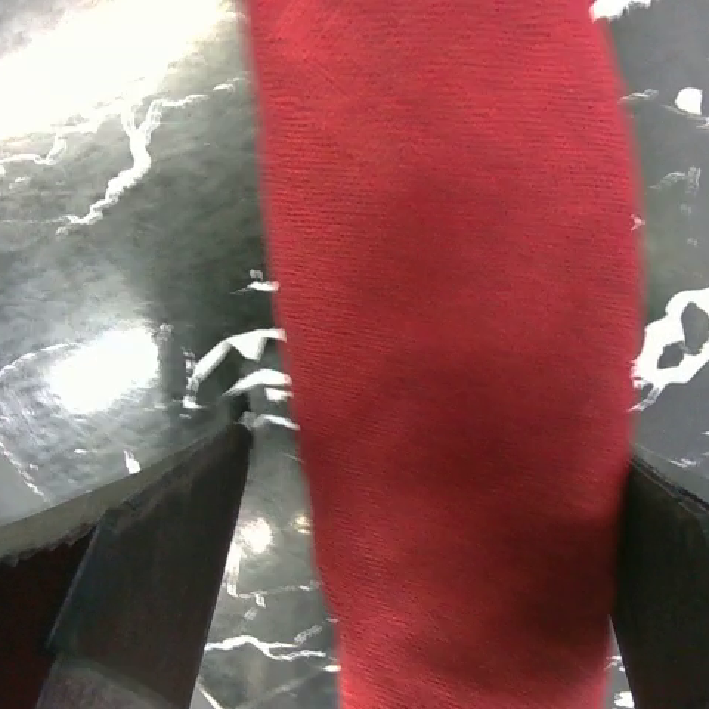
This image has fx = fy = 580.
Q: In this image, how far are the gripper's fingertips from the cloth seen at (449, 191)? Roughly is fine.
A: roughly 7 cm
